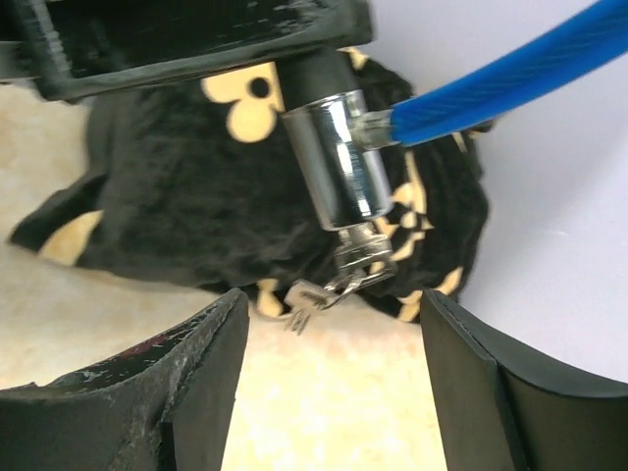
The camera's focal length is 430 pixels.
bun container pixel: No bun container in this image.
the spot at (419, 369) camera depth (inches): 26.0
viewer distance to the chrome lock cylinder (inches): 5.0
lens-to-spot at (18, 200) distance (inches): 17.4
